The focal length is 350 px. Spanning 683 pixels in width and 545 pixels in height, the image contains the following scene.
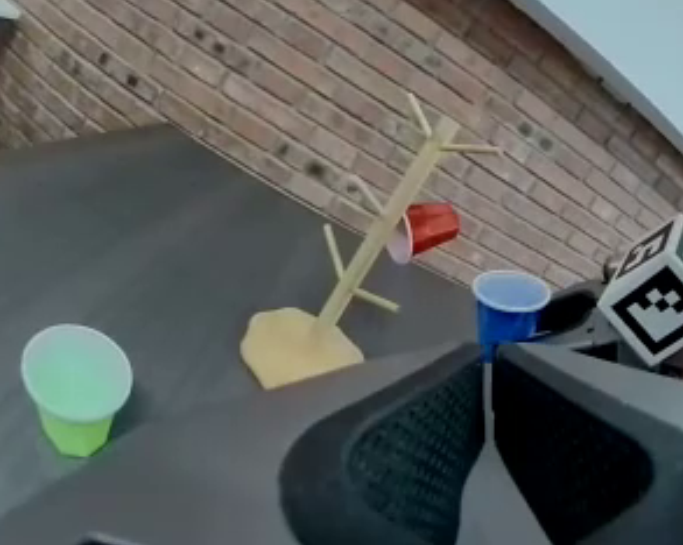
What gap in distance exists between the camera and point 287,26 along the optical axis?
0.72 m

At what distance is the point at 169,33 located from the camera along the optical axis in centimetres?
76.0

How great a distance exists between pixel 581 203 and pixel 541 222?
0.13 meters

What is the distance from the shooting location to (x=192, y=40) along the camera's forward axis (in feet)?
2.50

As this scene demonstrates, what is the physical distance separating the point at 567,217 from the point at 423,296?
48.2 cm

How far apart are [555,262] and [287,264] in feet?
2.43

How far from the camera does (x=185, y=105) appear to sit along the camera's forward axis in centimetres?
83.1

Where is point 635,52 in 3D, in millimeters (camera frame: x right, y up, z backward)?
(630, 479, -489)

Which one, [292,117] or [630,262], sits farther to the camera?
[292,117]

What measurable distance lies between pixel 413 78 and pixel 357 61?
5.38 inches

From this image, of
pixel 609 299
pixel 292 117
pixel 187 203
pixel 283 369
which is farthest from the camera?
pixel 292 117

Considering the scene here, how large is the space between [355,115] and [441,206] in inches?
18.72

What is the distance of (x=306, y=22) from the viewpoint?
2.318ft

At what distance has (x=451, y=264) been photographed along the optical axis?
0.93 metres

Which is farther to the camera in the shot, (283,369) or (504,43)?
(504,43)

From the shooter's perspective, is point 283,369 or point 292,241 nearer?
point 283,369

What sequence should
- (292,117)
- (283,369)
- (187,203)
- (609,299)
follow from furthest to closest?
(292,117) > (187,203) > (283,369) > (609,299)

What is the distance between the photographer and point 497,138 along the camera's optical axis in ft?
2.50

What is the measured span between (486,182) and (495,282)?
582 millimetres

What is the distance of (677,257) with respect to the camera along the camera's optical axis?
16.1 cm

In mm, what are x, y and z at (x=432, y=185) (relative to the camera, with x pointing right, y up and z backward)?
(216, 212, -839)

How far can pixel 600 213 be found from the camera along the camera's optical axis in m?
0.82

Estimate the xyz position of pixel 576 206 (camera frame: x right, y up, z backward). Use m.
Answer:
(0.639, 0.160, -0.816)
